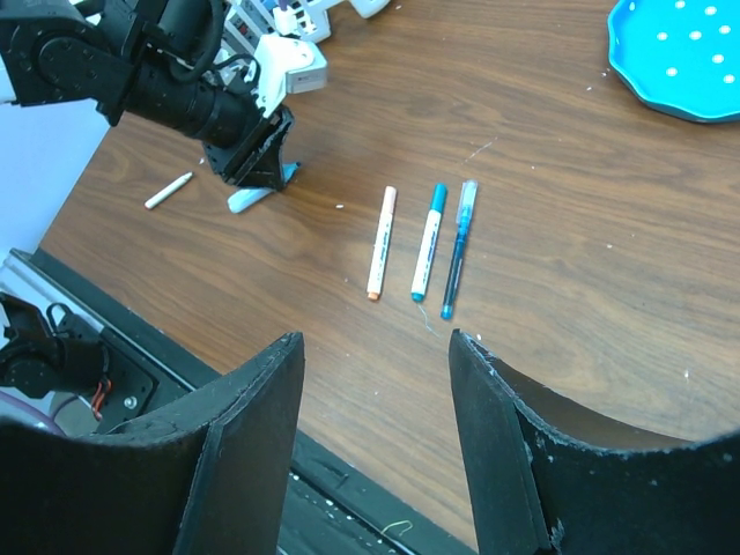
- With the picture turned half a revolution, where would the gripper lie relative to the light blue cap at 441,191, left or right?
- Right.
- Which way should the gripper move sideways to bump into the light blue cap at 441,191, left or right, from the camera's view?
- Right.
